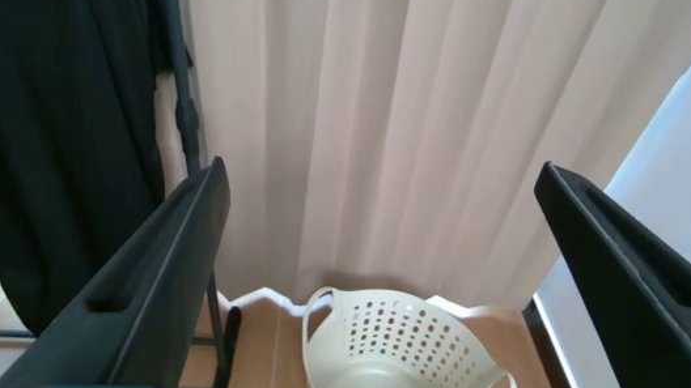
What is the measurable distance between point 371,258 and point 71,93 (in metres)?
0.808

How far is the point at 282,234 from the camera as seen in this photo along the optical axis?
1155 mm

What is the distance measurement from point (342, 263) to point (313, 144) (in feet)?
1.402

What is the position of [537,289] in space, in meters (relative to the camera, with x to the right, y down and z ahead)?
(0.631, 0.314, 1.370)

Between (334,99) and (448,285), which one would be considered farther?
(448,285)

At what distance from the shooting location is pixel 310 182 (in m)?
1.022

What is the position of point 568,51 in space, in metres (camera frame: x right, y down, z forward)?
(0.444, -0.283, 0.829)

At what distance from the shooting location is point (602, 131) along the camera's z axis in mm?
967

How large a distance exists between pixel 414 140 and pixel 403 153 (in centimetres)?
4.0

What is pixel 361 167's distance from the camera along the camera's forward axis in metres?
1.014

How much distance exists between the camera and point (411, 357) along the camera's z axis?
1151 mm

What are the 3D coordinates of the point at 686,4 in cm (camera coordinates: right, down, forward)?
(64.5, -35.9, 78.1)

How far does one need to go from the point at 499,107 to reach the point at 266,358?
908 millimetres

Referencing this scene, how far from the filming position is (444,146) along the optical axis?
0.973 m

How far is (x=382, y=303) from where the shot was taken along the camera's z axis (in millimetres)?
1101

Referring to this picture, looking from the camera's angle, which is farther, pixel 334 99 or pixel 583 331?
pixel 583 331

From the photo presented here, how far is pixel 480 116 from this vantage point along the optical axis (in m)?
0.920

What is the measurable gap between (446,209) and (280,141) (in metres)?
0.460

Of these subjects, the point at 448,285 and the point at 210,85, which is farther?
the point at 448,285

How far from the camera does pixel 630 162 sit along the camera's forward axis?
1025 millimetres

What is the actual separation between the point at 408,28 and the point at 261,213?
59.6 cm
